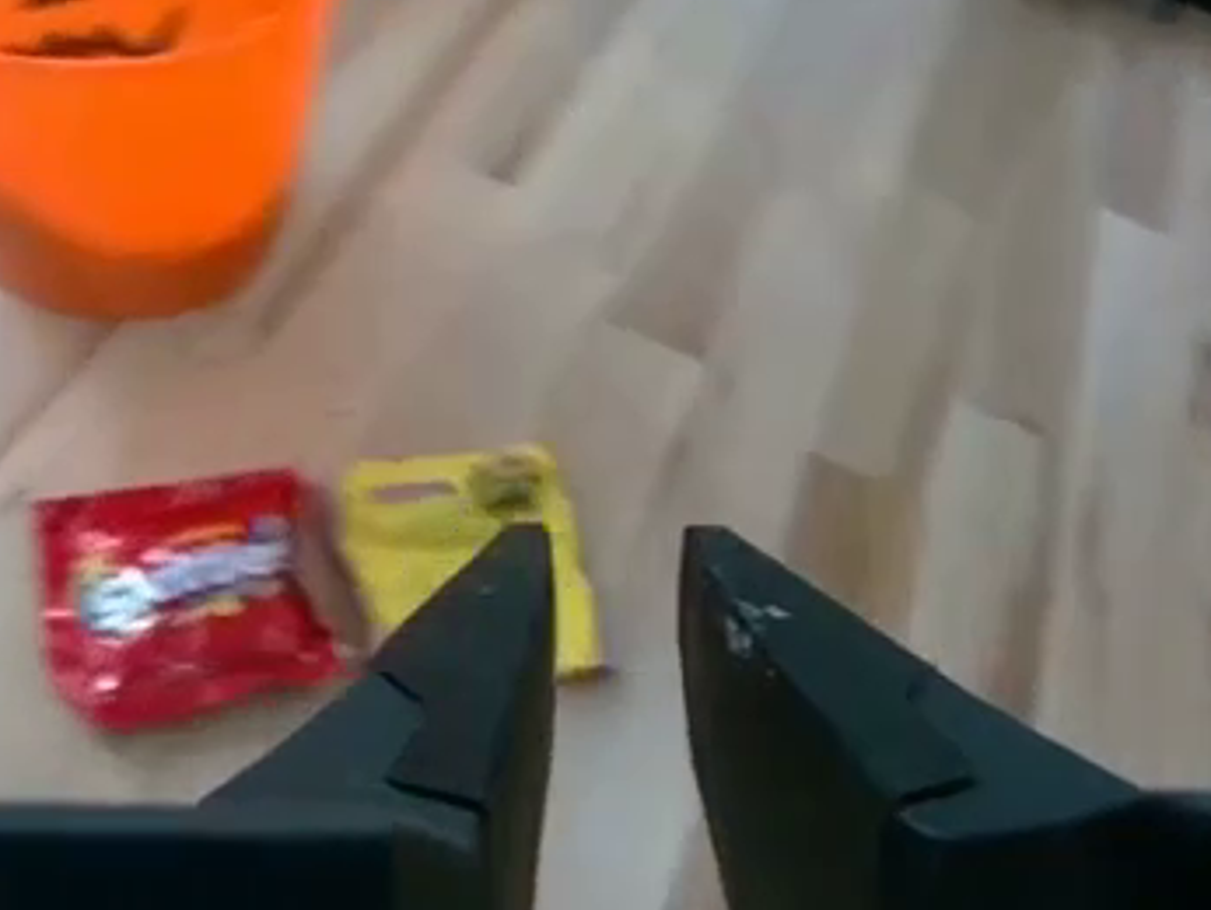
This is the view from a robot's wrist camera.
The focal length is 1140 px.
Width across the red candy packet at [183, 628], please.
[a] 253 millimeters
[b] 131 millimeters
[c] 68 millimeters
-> [c] 68 millimeters
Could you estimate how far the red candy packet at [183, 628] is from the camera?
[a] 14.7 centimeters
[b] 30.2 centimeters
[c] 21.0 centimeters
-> [b] 30.2 centimeters
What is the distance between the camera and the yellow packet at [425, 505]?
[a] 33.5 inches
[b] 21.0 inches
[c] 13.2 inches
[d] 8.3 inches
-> [c] 13.2 inches
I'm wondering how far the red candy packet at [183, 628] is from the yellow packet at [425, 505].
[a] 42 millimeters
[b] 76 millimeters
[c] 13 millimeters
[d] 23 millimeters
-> [b] 76 millimeters
